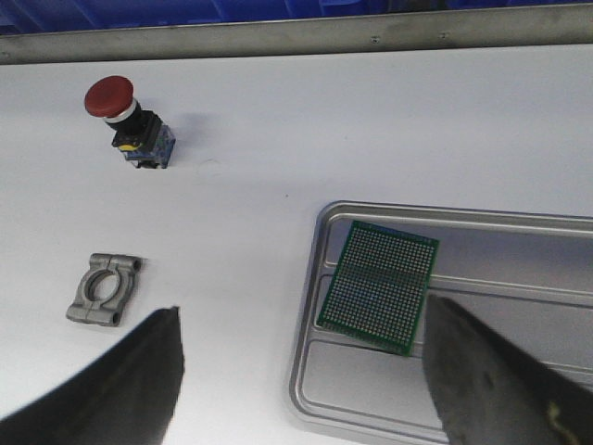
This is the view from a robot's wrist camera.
(1) How far into the scene is the spot at pixel (325,263), counting from the camera (inches)? Just the number.
Solution: 12.4
(2) Does the spot at pixel (133,254) appear deeper in the image than the spot at pixel (217,64)?
Solution: no
(3) Report the depth value at the spot at pixel (285,181). (in inches) Just the number.
Solution: 14.2
(4) What's the camera depth reading for the spot at pixel (52,34) (inches)? Just the number.
Solution: 18.4
(5) what is distance of the spot at pixel (386,239) to the camera
(in inches) Just the number.
Solution: 12.3
(6) Between the spot at pixel (325,263) and the spot at pixel (285,181), what's the distance (inches)? Just the number.
Solution: 3.2
